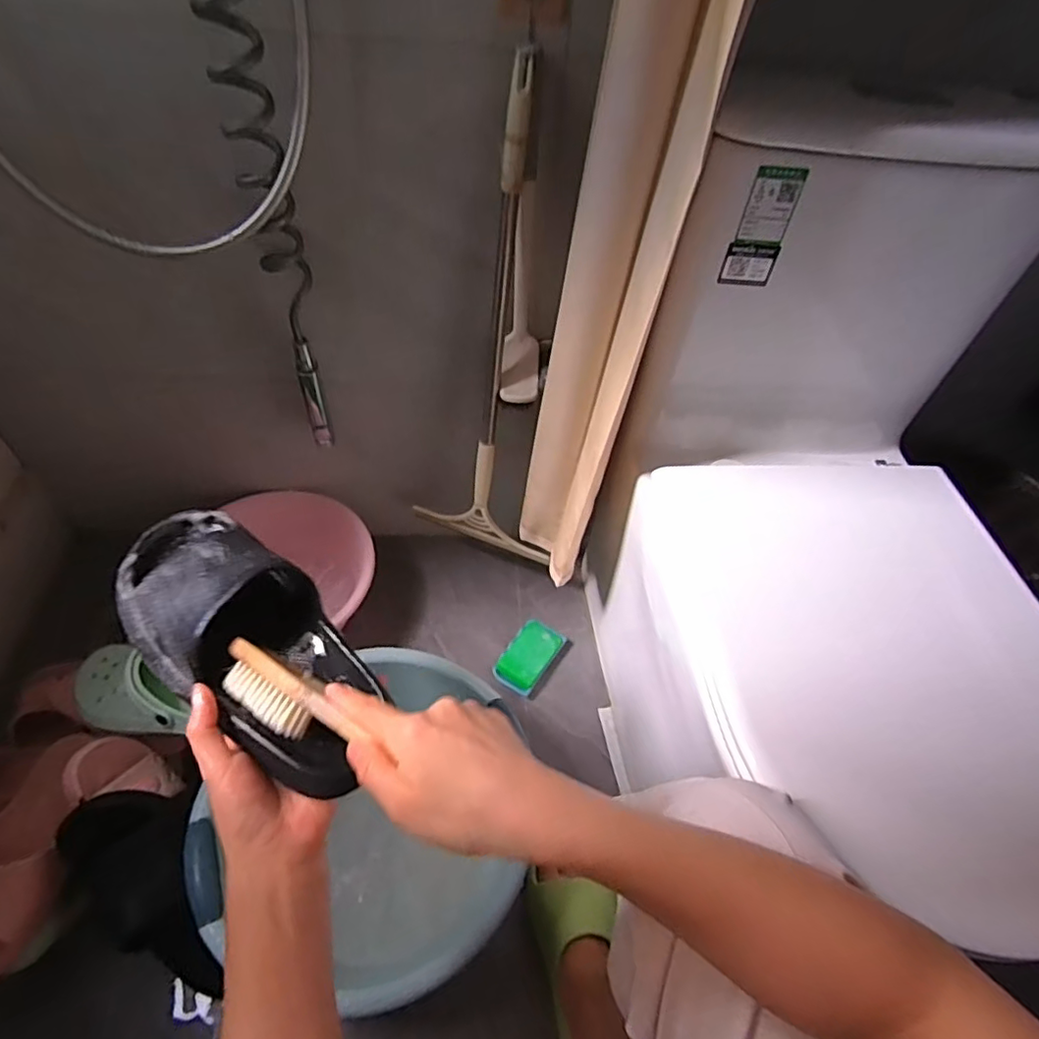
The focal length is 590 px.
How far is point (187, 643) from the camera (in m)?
0.399
